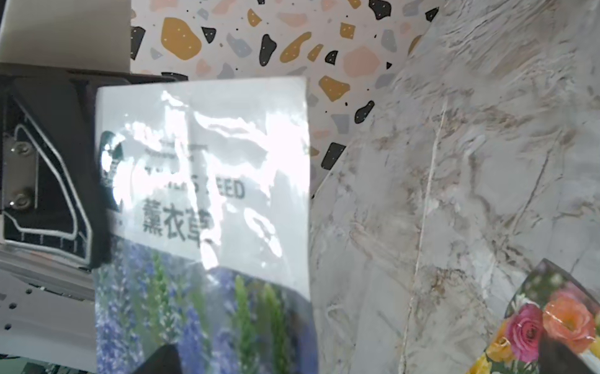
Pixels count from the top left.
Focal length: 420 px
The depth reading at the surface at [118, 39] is 19.3 centimeters.
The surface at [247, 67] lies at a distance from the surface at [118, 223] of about 59.4 centimeters.
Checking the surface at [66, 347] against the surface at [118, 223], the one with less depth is the surface at [118, 223].
